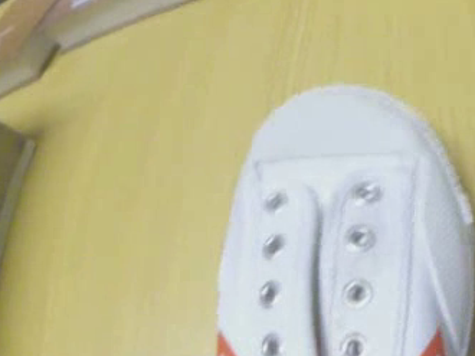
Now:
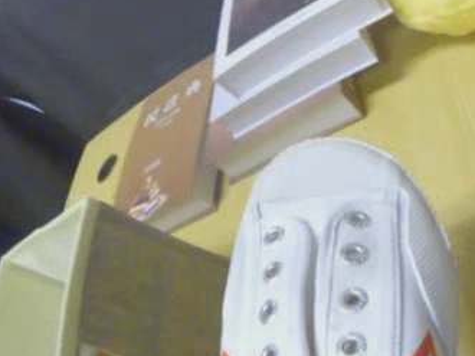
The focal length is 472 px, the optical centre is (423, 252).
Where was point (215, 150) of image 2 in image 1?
[53, 18]
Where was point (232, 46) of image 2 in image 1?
out of view
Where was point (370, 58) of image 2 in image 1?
out of view
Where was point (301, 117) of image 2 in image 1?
out of view
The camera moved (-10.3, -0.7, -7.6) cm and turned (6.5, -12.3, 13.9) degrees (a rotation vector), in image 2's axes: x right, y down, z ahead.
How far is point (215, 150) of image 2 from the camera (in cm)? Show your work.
Same point in image 1: (53, 18)
Lens distortion: too large to triangulate
Depth by eye ≈ 44.9 cm
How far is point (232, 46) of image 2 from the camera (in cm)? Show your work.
Same point in image 1: out of view, so can't triangulate
Depth by eye ≈ 39.0 cm
